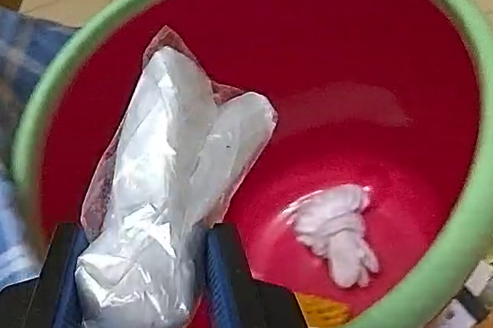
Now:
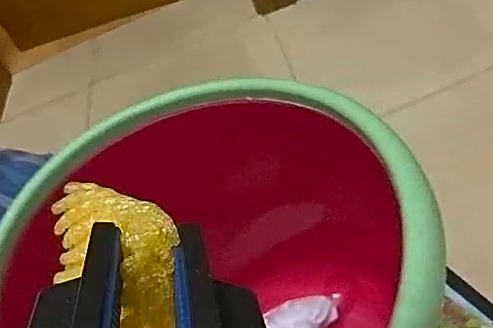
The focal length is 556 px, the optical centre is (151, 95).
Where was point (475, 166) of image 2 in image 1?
out of view
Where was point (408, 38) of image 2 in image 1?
out of view
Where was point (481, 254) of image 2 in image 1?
out of view
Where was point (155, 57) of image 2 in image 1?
out of view
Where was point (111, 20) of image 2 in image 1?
out of view
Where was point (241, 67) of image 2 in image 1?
out of view
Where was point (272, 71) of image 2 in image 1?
out of view
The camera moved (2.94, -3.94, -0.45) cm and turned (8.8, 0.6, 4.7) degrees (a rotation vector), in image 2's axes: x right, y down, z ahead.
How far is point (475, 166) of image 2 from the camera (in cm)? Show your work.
Same point in image 1: out of view, so can't triangulate
Depth ~ 78.7 cm
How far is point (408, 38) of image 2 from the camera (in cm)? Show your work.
Same point in image 1: out of view, so can't triangulate
Depth ~ 107.8 cm
